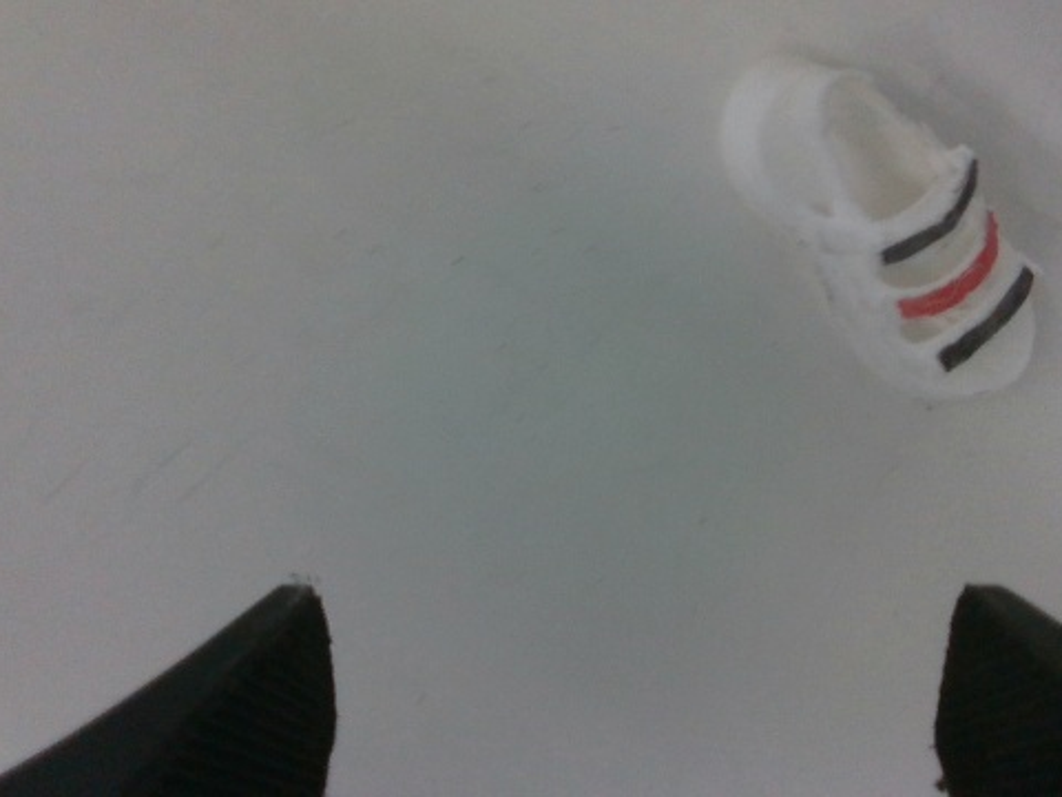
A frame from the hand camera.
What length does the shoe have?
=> 12.9 centimeters
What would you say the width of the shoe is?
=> 5.7 centimeters
